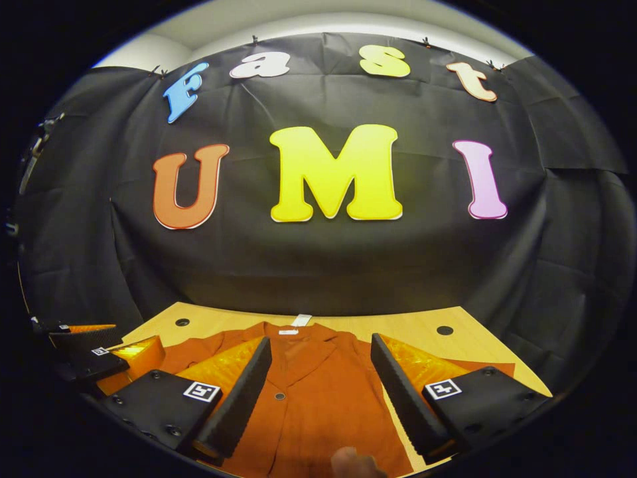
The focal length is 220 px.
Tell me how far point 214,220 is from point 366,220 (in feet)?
1.481

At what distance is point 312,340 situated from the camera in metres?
0.517

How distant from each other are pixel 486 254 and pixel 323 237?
58.1 cm

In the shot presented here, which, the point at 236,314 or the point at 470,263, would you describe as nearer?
the point at 470,263

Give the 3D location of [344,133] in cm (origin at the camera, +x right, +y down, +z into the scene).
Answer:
(7.5, -34.9, 54.7)

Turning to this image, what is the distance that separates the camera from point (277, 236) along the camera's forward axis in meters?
0.593

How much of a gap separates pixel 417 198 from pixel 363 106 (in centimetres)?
37.1

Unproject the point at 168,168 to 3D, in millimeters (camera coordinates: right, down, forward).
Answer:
(-533, -289, 579)

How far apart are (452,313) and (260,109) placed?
1040 mm

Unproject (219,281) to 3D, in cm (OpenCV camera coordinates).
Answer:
(-34.0, 16.4, 66.0)

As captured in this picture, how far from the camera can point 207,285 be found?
0.673 meters

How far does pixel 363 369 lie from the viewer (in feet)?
1.256

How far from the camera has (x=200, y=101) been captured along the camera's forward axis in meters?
0.545

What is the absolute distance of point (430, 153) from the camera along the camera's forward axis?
0.535m

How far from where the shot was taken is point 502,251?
1.871ft

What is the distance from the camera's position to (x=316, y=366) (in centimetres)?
40.0

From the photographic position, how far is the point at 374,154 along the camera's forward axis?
0.542 metres

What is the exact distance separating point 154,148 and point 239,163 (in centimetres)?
42.7

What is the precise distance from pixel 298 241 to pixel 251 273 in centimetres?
19.5

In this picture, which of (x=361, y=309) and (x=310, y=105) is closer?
(x=310, y=105)
